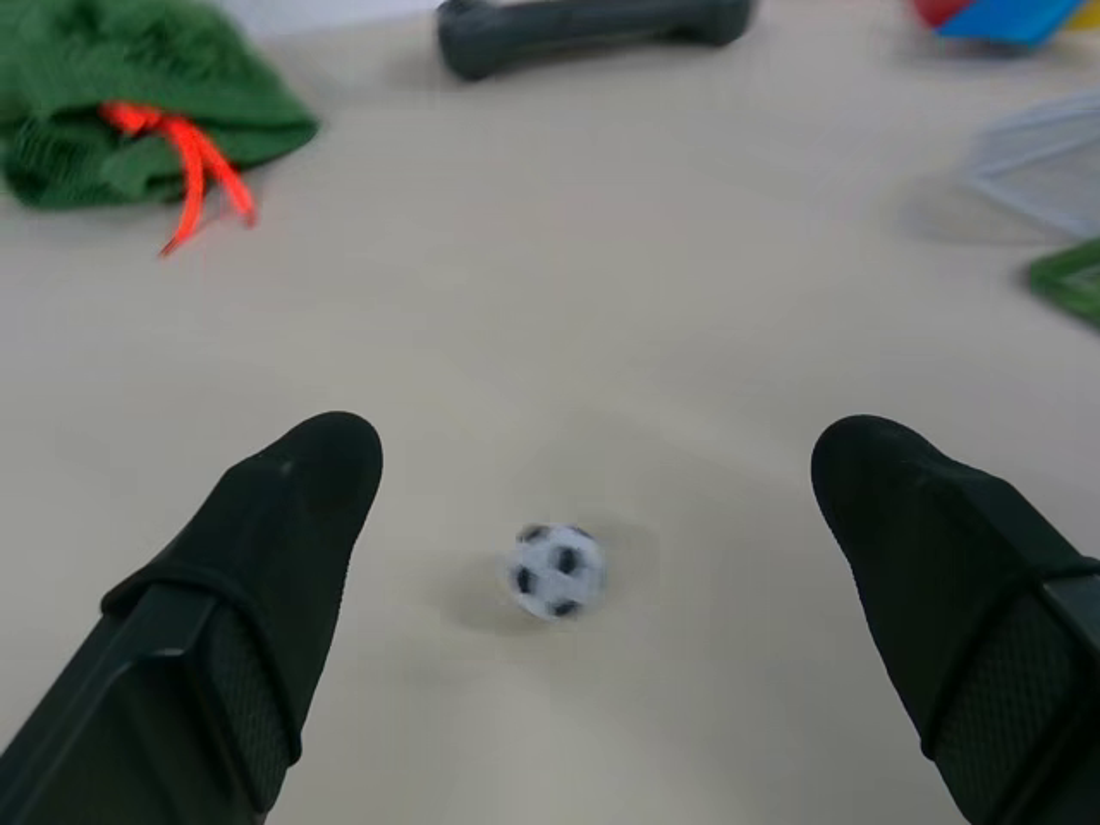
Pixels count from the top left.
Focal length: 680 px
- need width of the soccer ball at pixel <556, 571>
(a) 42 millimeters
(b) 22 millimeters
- (b) 22 millimeters
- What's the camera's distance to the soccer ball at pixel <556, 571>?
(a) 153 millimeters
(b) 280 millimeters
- (a) 153 millimeters
